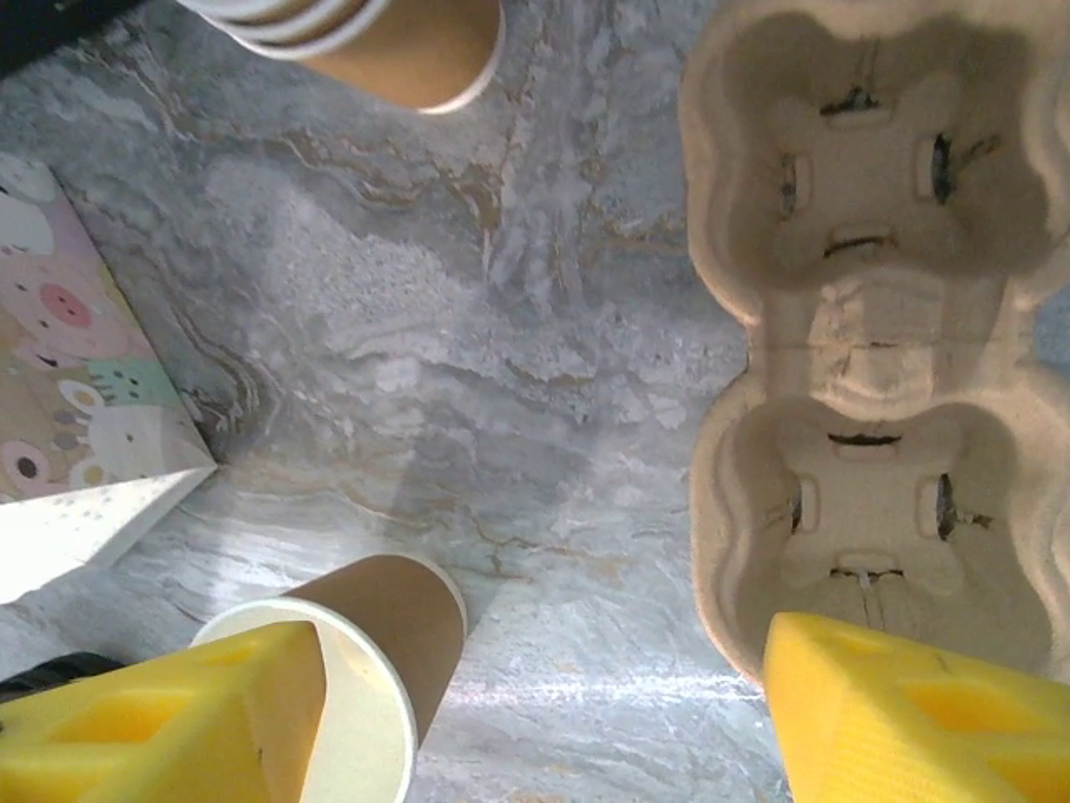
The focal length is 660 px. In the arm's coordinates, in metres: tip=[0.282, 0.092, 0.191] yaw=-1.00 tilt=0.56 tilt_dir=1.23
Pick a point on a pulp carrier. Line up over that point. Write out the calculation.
Pulp carrier: at (870, 327)
Going straight down, the gripper lands at: (701, 486)
Offset right in the image ≈ 0.054 m
Offset up in the image ≈ 0.053 m
Image right, in the arm's axes = (cos(yaw), sin(yaw)) = (cos(-1.00), sin(-1.00)) = (0.540, -0.841)
Image up, in the arm's axes = (-sin(yaw), cos(yaw)) = (0.841, 0.540)
Move = offset right × image right + offset up × image up = 0.054 × (0.540, -0.841) + 0.053 × (0.841, 0.540) = (0.074, -0.017) m
New position = tip + move = (0.282, 0.092) + (0.074, -0.017) = (0.356, 0.075) m
Distance to move = √(0.074² + (-0.017)²) = 0.076 m
Already lined up (within 0.02 m)? 0.076 ≥ 0.02, so no
